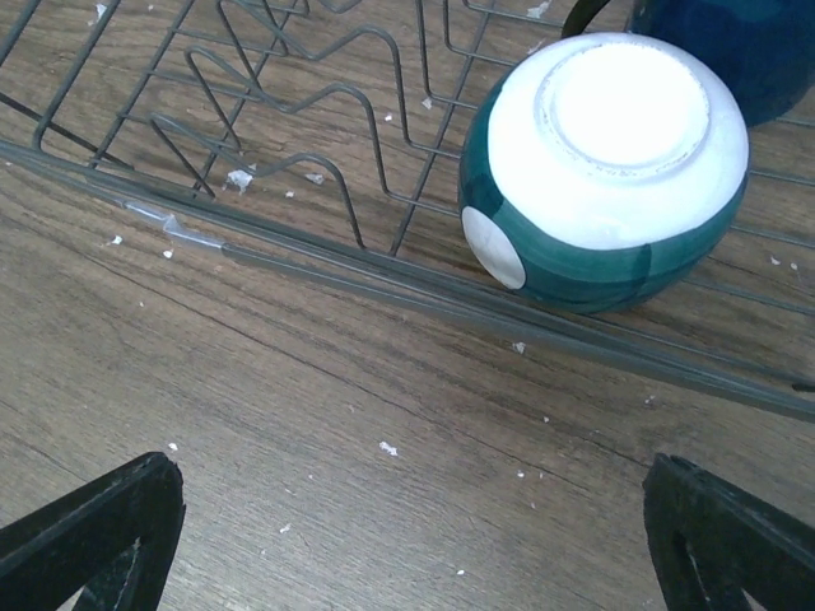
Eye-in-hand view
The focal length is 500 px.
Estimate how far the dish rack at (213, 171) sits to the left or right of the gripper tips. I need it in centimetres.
11.3 cm to the left
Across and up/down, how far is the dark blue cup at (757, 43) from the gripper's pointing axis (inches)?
5.1 in to the right / 3.2 in up
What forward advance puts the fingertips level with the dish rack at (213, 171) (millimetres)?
roughly 214 mm
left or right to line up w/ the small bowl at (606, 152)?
right
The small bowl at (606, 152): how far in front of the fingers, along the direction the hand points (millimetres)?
roughly 102 mm
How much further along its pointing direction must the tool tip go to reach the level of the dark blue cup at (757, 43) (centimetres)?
roughly 14.1 cm
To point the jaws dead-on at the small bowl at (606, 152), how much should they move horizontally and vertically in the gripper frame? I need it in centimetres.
6.5 cm to the right / 4.8 cm up
